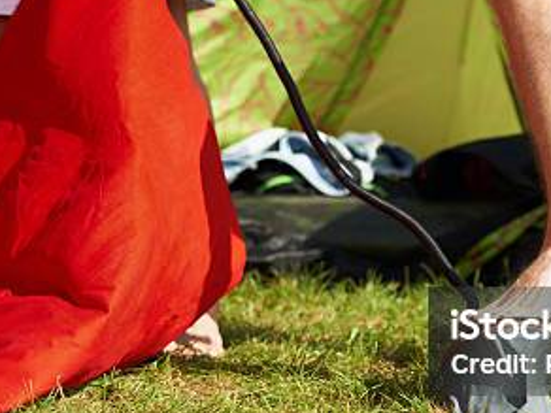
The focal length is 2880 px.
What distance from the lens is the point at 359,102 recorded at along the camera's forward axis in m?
8.61

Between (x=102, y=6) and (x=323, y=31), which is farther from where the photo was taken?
(x=323, y=31)

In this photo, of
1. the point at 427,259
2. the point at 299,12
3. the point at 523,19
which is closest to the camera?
the point at 523,19

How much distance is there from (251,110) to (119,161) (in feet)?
11.7

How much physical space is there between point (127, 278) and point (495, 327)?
1.94ft

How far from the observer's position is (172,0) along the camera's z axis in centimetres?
488

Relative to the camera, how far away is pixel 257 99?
7.67 m

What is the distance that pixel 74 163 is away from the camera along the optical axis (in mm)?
4170

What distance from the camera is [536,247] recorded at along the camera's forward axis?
6.26m

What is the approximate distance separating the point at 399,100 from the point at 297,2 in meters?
1.09

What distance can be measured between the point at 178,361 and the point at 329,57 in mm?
3247

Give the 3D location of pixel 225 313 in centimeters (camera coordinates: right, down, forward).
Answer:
(-9, 20, 545)

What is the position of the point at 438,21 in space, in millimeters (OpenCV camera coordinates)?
(482, -546, 8502)

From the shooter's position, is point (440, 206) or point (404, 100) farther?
point (404, 100)

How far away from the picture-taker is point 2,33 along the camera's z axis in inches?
190

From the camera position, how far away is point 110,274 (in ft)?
13.1

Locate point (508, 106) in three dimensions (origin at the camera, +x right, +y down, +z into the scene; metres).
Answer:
(0.65, -0.28, 8.08)

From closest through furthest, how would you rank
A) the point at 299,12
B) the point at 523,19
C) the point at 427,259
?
1. the point at 523,19
2. the point at 427,259
3. the point at 299,12

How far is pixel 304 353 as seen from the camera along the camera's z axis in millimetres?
4644

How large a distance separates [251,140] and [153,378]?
10.2 ft

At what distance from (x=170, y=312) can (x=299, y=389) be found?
8.8 inches

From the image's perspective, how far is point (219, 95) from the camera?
7.58m

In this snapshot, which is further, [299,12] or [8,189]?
[299,12]
